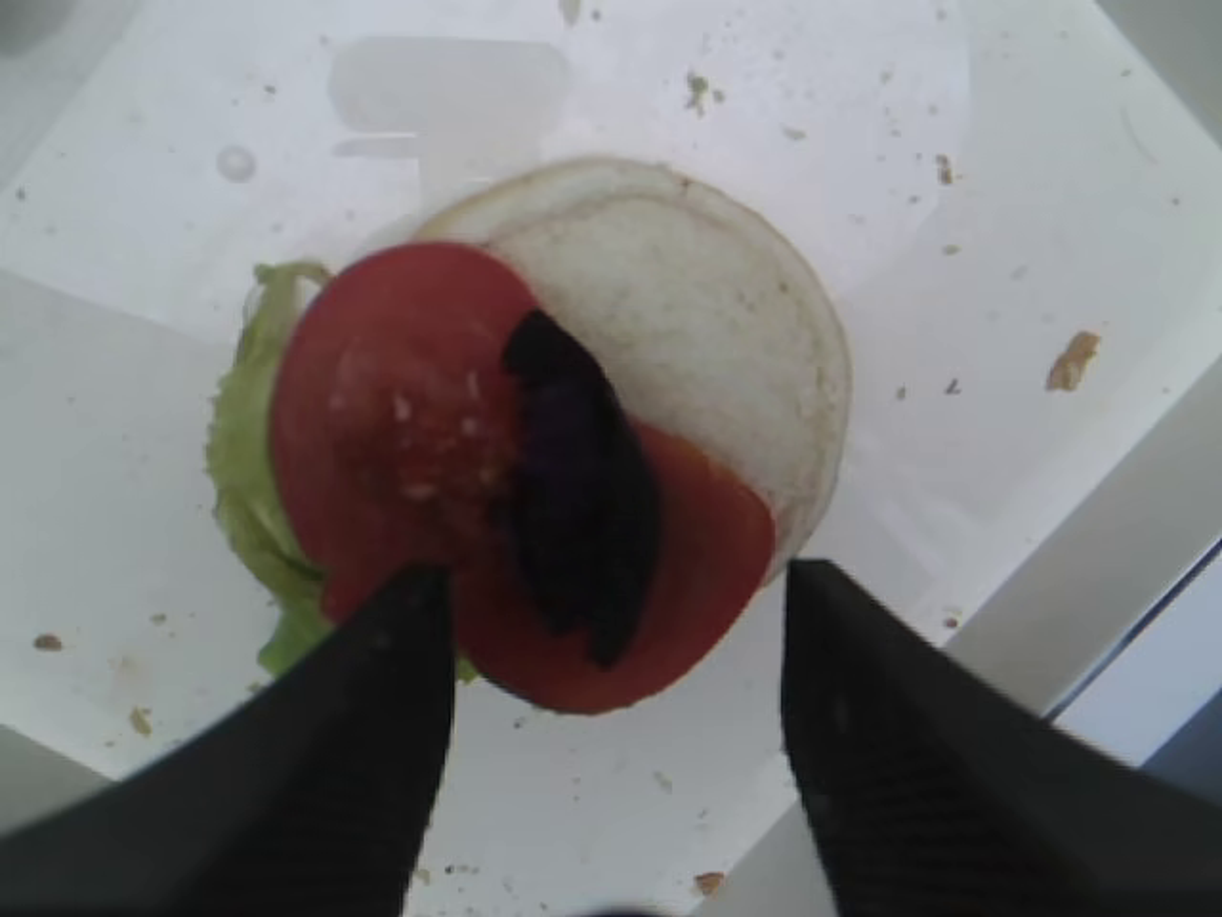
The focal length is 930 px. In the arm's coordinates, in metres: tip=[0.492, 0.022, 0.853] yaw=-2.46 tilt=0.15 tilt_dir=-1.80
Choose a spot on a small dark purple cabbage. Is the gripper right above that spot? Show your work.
Small dark purple cabbage: at (583, 493)
Where the gripper would land: (603, 563)
Error right in the picture ≈ -0.003 m
Error up in the picture ≈ 0.011 m
Picture right, in the arm's axes = (cos(yaw), sin(yaw)) = (cos(-2.46), sin(-2.46)) = (-0.777, -0.630)
Picture up, in the arm's axes = (-sin(yaw), cos(yaw)) = (0.630, -0.777)
Move = error right × picture right + error up × picture up = -0.003 × (-0.777, -0.630) + 0.011 × (0.630, -0.777) = (0.009, -0.007) m
Target = tip + move = (0.492, 0.022) + (0.009, -0.007) = (0.501, 0.015) m
Distance to move = √(0.009² + (-0.007)²) = 0.011 m
Lined up (within 0.02 m)? 0.011 < 0.02, so yes
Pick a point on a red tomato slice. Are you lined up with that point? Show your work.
Red tomato slice: at (394, 438)
Where the gripper would land: (603, 563)
Error right in the picture ≈ -0.031 m
Error up in the picture ≈ 0.017 m
Picture right, in the arm's axes = (cos(yaw), sin(yaw)) = (cos(-2.46), sin(-2.46)) = (-0.777, -0.630)
Picture up, in the arm's axes = (-sin(yaw), cos(yaw)) = (0.630, -0.777)
Move = error right × picture right + error up × picture up = -0.031 × (-0.777, -0.630) + 0.017 × (0.630, -0.777) = (0.035, 0.006) m
Target = tip + move = (0.492, 0.022) + (0.035, 0.006) = (0.527, 0.028) m
Distance to move = √(0.035² + 0.006²) = 0.036 m
Lined up (within 0.02 m)? 0.036 ≥ 0.02, so no
